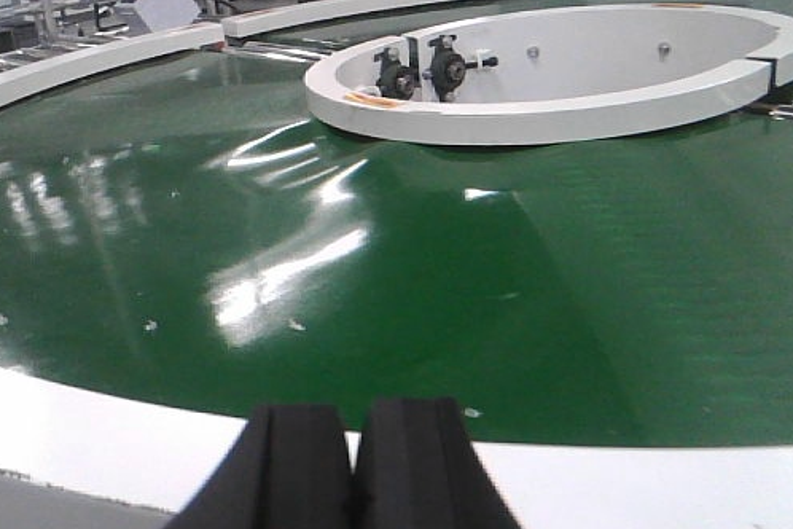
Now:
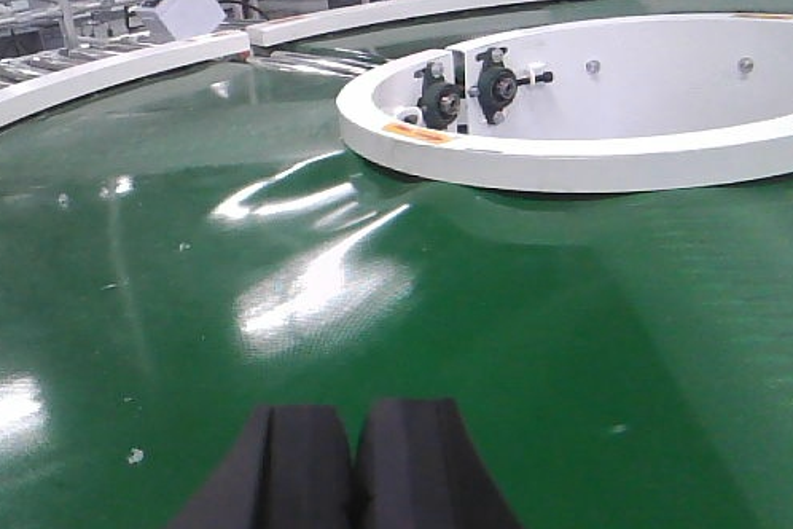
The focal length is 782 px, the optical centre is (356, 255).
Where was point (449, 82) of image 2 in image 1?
[404, 64]
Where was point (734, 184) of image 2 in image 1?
[629, 136]
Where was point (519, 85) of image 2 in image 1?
[468, 68]
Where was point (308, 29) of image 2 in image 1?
[278, 21]
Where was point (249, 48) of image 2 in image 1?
[223, 39]
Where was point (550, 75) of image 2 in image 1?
[495, 60]
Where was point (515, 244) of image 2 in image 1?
[448, 184]
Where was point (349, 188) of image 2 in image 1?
[311, 147]
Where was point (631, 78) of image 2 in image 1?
[567, 62]
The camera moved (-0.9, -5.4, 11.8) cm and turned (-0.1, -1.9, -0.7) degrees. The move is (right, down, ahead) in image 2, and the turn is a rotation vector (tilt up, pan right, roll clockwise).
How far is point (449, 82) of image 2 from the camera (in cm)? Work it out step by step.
Same point in image 1: (404, 64)
Lens distortion: small
Corrected for the turn = (404, 64) rotated by (0.1, 1.9, 0.7) degrees = (432, 63)
Shift in y = 63 - 82 = -19 px
Pixels from centre = 63 - 255 = -192 px
Depth = (focal length * move down - pixels from centre * move ahead) / shift = (782 * (-5.4) - (-192) * 11.8) / (-19) = (-4222.8 - (-2265.6)) / (-19) = -1957.2 / (-19) = 103.0 cm
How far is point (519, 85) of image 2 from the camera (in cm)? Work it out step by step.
Same point in image 1: (468, 68)
Lens distortion: small
Corrected for the turn = (468, 68) rotated by (0.1, 1.9, 0.7) degrees = (497, 67)
Shift in x = 497 - 519 = -22 px
Pixels from centre = 497 - 356 = 141 px
Depth = (focal length * move right - pixels from centre * move ahead) / shift = (782 * (-0.9) - 141 * 11.8) / (-22) = (-703.8 - 1663.8) / (-22) = -2367.6 / (-22) = 107.6 cm
